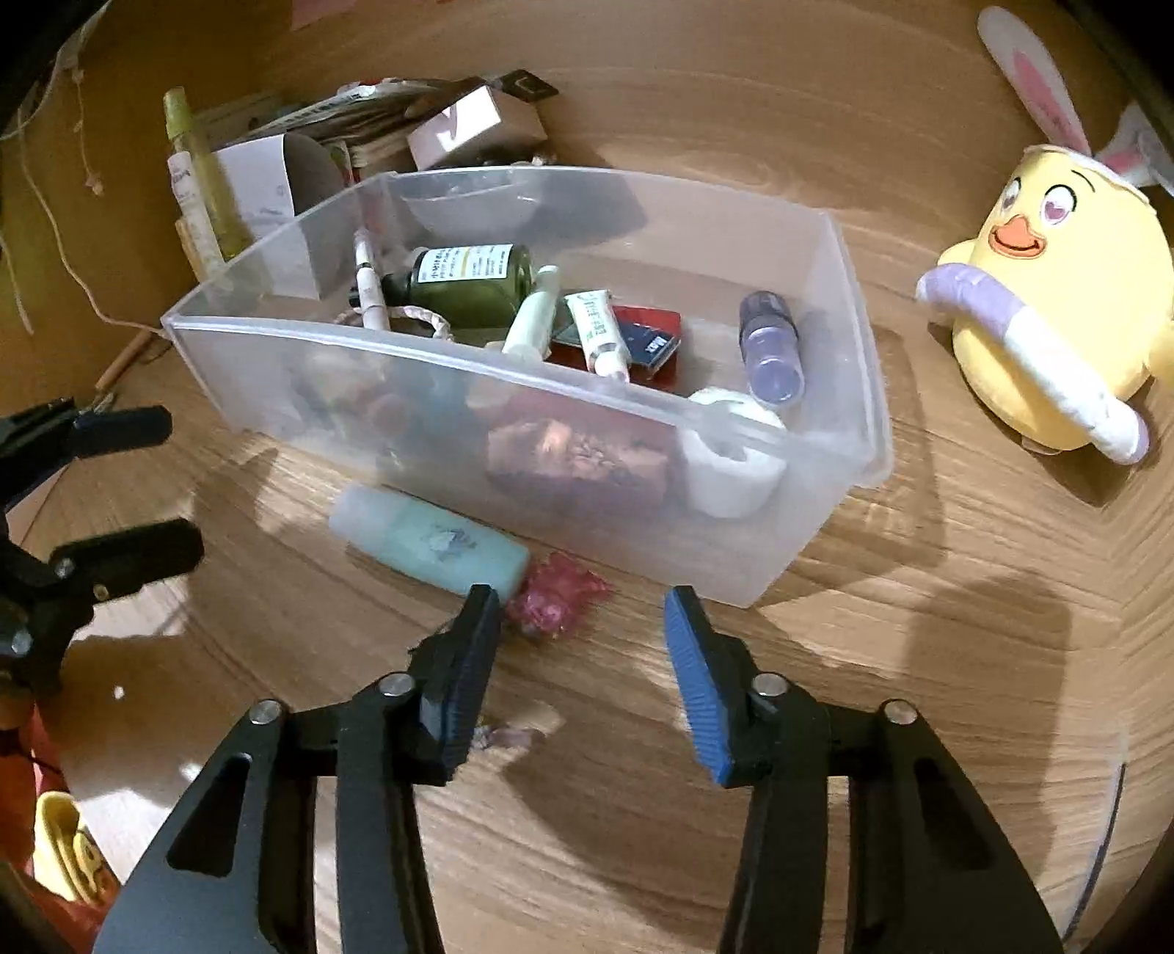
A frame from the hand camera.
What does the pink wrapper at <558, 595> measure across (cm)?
I'd put it at 2.7 cm.
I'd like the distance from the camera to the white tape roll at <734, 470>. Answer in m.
I'd estimate 0.084 m.
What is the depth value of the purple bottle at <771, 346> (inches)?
Looks like 5.6 in.
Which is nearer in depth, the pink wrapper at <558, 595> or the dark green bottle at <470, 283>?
I'd say the pink wrapper.
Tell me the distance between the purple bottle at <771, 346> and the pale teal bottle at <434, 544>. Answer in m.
0.129 m
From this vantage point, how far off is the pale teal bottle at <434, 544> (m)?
0.131 m from the camera.
